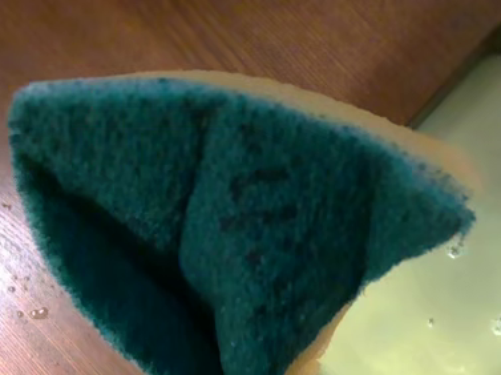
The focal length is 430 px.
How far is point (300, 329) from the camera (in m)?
0.07
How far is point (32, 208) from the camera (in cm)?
7.1
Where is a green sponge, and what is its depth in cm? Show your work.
Position in the image: (222, 208)
Edges: (80, 307), (298, 110)
Span in the image = sqrt((298 - 80)**2 + (307 - 110)**2) = 294 px
Physical span ~ 4.9 cm
Depth = focal length * physical span / span in the image = 430 * 4.9 / 294 = 7.2 cm
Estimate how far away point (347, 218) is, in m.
0.07
